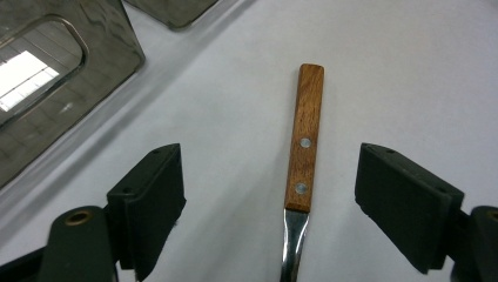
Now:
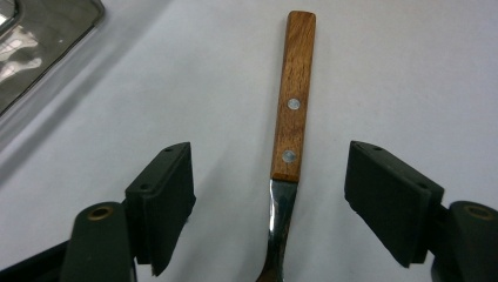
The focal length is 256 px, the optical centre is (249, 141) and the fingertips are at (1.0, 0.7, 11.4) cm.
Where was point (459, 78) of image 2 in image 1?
[453, 124]
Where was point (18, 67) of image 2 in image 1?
[72, 105]
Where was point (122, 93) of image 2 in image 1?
[155, 127]
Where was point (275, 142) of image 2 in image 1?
[288, 176]
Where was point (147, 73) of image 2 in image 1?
[177, 111]
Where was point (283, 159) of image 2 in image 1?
[296, 190]
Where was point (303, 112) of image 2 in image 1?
[314, 150]
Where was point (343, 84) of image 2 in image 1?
[348, 126]
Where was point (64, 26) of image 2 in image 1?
[112, 72]
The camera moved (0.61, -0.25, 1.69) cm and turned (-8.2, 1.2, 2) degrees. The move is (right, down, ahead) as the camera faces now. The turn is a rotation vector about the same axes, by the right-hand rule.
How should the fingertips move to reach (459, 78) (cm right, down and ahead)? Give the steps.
Same point in image 1: (453, 124)
Lens distortion: small
Corrected for the turn = (453, 124) rotated by (8.2, -1.2, -2) degrees = (447, 80)
Shift in x = 447 − 459 = -12 px
Pixels from centre = 447 − 249 = 198 px
Depth = (focal length × move right − pixels from centre × move ahead) ÷ shift = (256 × 0.61 − 198 × 1.69) ÷ (-12) = (156.16 − 334.62) ÷ (-12) = -178.46 ÷ (-12) = 14.9 cm
Right of the camera ≈ 12.4 cm
Down from the camera ≈ -3.7 cm
From the fingertips = (right, down, depth) − fingertips = (12.4, -3.7, 14.9) − (1.0, 0.7, 11.4) = (11.4, -4.4, 3.5) cm
Would the fingertips close on that exact spot? no
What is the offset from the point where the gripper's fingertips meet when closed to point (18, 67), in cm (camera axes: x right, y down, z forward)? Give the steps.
Same point in image 1: (72, 105)
Lens distortion: small
Corrected for the turn = (72, 105) rotated by (8.2, -1.2, -2) degrees = (57, 72)
Shift in x = 57 − 18 = 39 px
Pixels from centre = 57 − 249 = -192 px
Depth = (focal length × move right − pixels from centre × move ahead) ÷ shift = (256 × 0.61 − (-192) × 1.69) ÷ 39 = (156.16 − (-324.48)) ÷ 39 = 480.64 ÷ 39 = 12.3 cm
Right of the camera = (x − centre x) × depth ÷ focal length = (18 − 249) × 12.3 ÷ 256 = -11.1 cm
Down from the camera = (y − centre y) × depth ÷ focal length = (67 − 141) × 12.3 ÷ 256 = -3.6 cm
From the fingertips = (right, down, depth) − fingertips = (-11.1, -3.6, 12.3) − (1.0, 0.7, 11.4) = (-12.1, -4.3, 0.9) cm
Would the fingertips close on that exact spot? no
